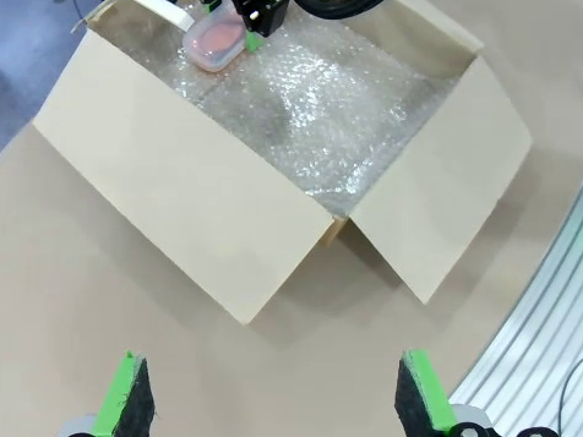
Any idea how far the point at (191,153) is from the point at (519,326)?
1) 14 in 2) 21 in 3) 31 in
2
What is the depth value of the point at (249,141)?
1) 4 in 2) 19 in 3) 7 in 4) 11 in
2
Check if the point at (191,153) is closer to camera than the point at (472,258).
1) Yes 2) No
1
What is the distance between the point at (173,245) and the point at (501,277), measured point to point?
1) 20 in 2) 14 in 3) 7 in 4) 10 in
2
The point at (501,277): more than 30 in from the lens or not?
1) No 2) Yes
1
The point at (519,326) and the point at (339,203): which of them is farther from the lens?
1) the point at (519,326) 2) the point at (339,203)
1
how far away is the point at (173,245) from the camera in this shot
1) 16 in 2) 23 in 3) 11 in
1
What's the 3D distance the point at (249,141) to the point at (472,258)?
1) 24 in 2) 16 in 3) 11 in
3
